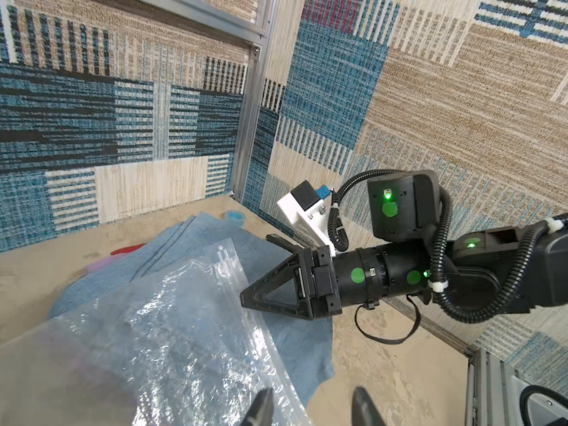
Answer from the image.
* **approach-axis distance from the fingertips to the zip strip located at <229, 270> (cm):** 21.5
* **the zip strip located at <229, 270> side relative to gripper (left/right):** left
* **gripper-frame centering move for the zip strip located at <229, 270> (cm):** left by 9.9, down by 8.8
